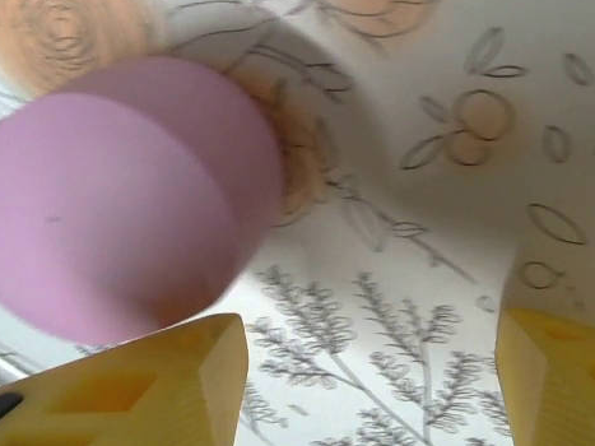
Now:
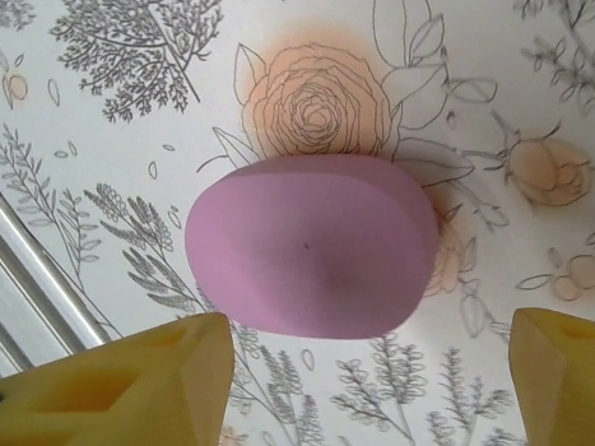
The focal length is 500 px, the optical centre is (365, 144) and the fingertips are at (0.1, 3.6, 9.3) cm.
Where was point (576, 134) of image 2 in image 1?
out of view
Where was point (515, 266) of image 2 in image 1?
[388, 141]
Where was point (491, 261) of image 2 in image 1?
[355, 145]
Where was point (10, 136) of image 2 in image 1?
out of view
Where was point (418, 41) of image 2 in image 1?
out of view
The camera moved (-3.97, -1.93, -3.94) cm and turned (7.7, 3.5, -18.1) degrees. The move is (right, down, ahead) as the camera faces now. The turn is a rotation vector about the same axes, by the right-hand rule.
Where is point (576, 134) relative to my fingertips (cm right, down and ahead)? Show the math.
Match in image 1: out of view, so can't triangulate
Depth ~ 11.1 cm
Right of the camera = (x - centre x) * depth / focal length = (576 - 365) * 11.1 / 500 = 4.7 cm
Down from the camera = (y - centre y) * depth / focal length = (134 - 144) * 11.1 / 500 = -0.2 cm
Offset = (right, down, depth) - fingertips = (4.7, -0.2, 11.1) - (0.1, 3.6, 9.3) = (4.6, -3.8, 1.8) cm
Between the fingers? no
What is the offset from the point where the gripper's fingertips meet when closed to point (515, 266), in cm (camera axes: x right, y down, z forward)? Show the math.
Match in image 1: (388, 141)
Lens distortion: small
Without the rotation = (388, 141) rotated by (-7.7, -3.5, 18.1) degrees = (347, 210)
Shift in x = 347 - 515 = -168 px
Pixels from centre = 347 - 365 = -18 px
Depth = (focal length * move right - pixels from centre * move ahead) / shift = (500 * (-3.97) - (-18) * (-3.94)) / (-168) = (-1985 - 70.92) / (-168) = -2055.92 / (-168) = 12.2 cm
Right of the camera = (x - centre x) * depth / focal length = (515 - 365) * 12.2 / 500 = 3.7 cm
Down from the camera = (y - centre y) * depth / focal length = (266 - 144) * 12.2 / 500 = 3.0 cm
Offset = (right, down, depth) - fingertips = (3.7, 3.0, 12.2) - (0.1, 3.6, 9.3) = (3.6, -0.6, 2.9) cm
Between the fingers? no
